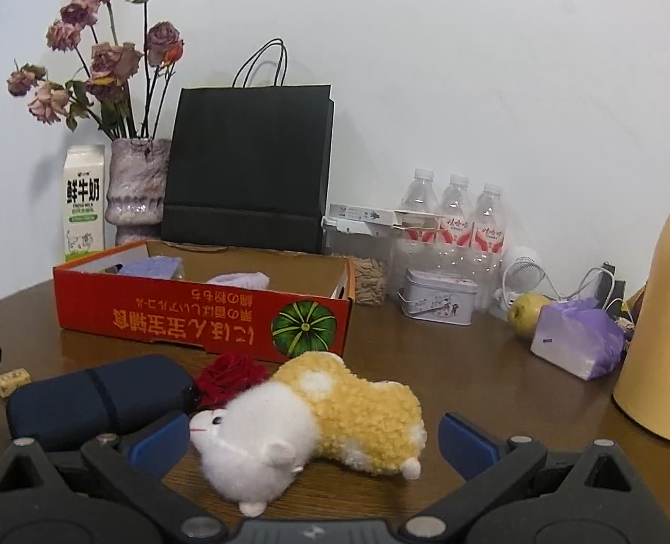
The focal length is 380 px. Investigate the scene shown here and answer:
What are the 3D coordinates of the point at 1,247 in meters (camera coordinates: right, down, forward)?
(-0.873, -0.105, 0.725)

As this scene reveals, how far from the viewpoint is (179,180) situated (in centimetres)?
56.3

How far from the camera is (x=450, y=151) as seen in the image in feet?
2.080

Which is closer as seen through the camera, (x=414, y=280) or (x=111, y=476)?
(x=111, y=476)

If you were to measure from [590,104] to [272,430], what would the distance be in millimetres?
804

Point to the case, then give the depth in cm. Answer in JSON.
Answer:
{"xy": [98, 398], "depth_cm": 20.0}

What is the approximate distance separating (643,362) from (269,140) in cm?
56.0

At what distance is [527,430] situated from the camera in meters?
0.276

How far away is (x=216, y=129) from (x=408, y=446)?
52.7cm

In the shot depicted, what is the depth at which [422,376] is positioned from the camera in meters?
0.362

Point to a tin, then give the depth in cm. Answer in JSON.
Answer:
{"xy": [438, 296], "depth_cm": 53.9}

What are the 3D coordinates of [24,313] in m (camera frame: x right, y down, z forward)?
(-0.407, 0.039, 0.378)

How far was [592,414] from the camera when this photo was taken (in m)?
0.307

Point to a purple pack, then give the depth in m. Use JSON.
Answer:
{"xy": [575, 337], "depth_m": 0.402}

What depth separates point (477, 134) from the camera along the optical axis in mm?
623

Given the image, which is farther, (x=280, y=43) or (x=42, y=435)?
(x=280, y=43)

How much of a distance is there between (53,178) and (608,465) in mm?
977

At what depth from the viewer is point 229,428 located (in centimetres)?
17.2

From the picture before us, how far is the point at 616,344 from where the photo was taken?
1.340ft

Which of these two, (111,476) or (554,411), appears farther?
(554,411)

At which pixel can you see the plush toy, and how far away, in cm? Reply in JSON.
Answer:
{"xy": [315, 423], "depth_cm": 18.8}

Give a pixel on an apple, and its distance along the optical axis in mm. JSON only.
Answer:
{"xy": [525, 313], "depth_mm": 495}
